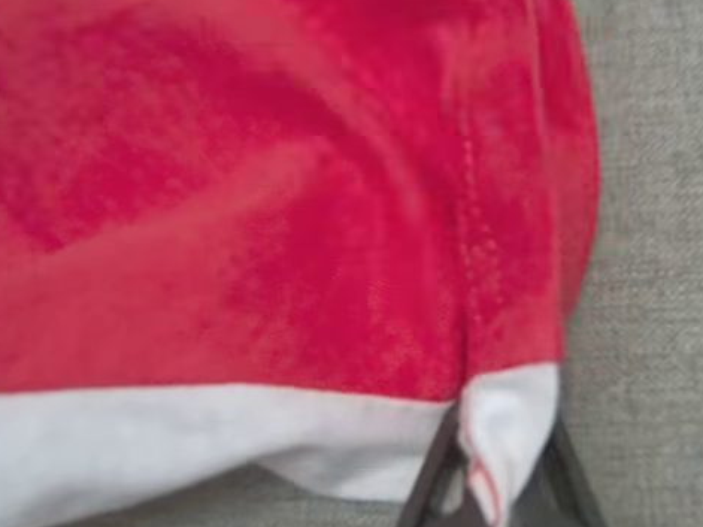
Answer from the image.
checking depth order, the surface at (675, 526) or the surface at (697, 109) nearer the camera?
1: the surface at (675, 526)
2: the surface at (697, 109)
1

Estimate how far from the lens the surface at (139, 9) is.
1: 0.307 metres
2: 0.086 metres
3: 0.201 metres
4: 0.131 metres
4

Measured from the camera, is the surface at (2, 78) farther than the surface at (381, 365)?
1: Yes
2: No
1

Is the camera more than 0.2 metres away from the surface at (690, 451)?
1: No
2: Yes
1

